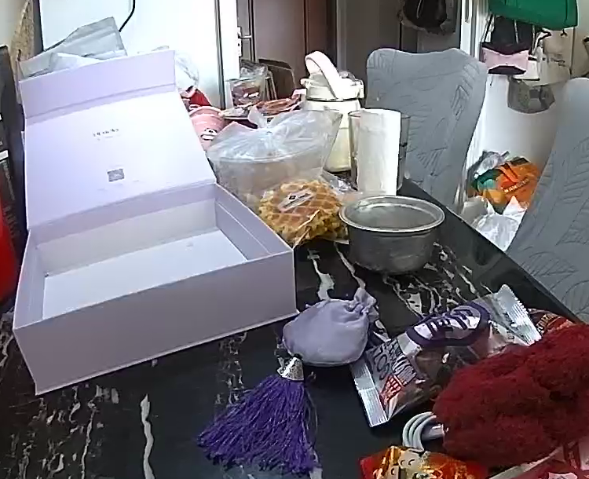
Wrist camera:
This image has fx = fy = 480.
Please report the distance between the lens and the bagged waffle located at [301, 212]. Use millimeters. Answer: 494 mm
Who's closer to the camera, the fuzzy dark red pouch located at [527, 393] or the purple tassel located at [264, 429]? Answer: the fuzzy dark red pouch
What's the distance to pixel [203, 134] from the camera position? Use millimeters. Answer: 742 mm
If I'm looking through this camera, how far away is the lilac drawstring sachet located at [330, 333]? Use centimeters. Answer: 31.7 cm
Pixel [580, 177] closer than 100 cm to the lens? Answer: yes
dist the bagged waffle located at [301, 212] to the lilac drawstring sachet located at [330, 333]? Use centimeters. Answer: 19.9 cm
